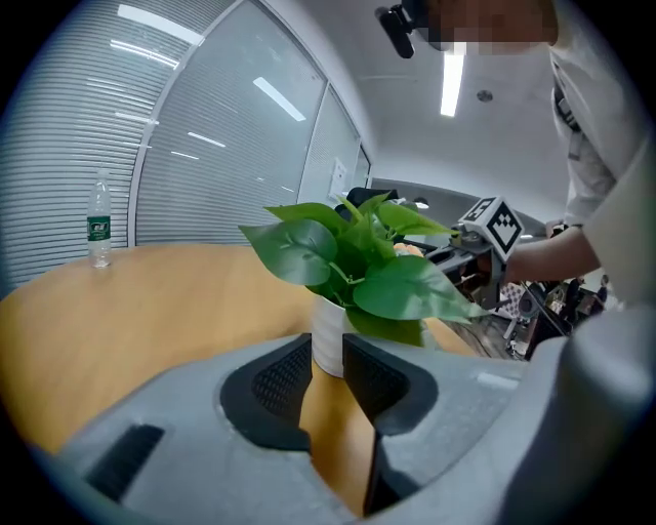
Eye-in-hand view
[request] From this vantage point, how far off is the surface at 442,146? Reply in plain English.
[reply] Seen from the camera, the surface at 442,146 lies at a depth of 2.27m.
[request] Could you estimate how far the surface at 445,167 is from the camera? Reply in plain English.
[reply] The distance from the camera to the surface at 445,167 comes out to 2.40m.
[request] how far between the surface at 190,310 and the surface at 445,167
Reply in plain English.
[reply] The surface at 445,167 lies at a distance from the surface at 190,310 of about 3.91m.
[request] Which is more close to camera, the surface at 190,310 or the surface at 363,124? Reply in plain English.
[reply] Weighing the surface at 190,310 against the surface at 363,124 for camera distance, the nearer is the surface at 190,310.
